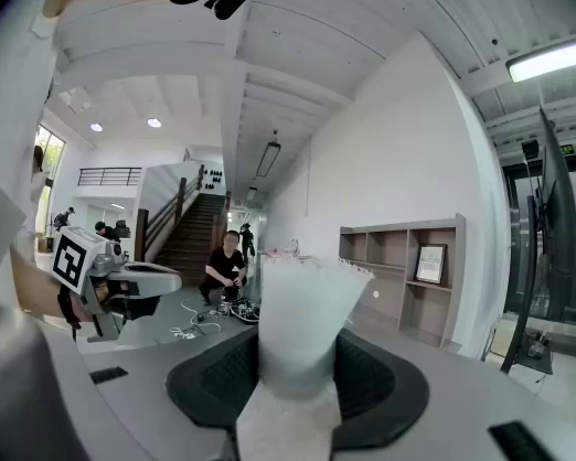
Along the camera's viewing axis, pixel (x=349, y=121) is 1.56 m out.
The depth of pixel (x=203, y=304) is 1.91 m.
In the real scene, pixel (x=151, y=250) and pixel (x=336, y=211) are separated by 3.43 m, point to point.
